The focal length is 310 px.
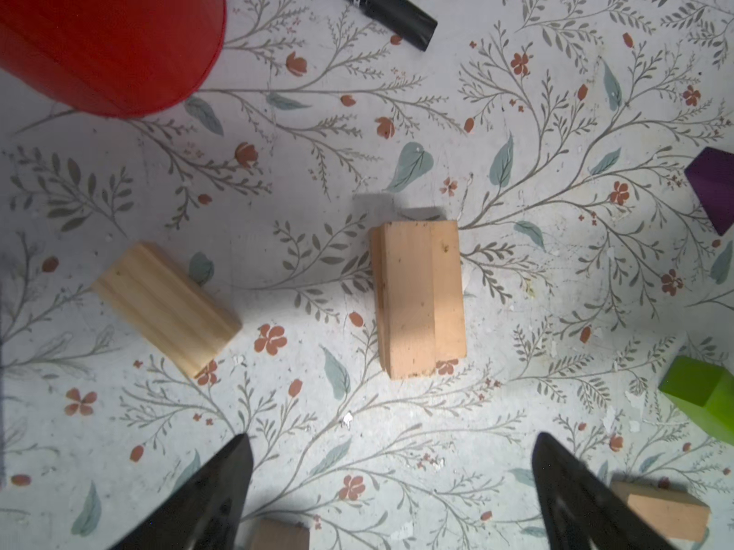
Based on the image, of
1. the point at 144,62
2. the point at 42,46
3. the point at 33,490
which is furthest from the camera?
the point at 33,490

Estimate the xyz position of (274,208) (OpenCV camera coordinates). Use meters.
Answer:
(-0.049, -0.034, 0.174)

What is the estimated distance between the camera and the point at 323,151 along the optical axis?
0.576 feet

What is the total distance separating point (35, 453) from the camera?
0.544ft

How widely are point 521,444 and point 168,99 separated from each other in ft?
0.906

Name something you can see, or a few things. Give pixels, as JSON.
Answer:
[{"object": "black marker", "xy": [394, 16]}]

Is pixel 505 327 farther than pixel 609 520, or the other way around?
pixel 505 327

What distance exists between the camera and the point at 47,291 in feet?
0.537

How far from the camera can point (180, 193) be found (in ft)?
0.552

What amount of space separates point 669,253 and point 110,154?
352mm

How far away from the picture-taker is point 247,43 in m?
0.169

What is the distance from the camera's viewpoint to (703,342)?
21.5cm

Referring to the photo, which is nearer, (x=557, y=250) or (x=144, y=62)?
(x=144, y=62)

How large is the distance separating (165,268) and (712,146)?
1.200 feet

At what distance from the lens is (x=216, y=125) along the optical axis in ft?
0.554

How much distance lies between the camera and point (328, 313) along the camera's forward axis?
0.180 m

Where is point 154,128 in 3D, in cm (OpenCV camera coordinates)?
(-10.6, -6.9, 16.6)

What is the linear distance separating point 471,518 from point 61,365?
9.64 inches
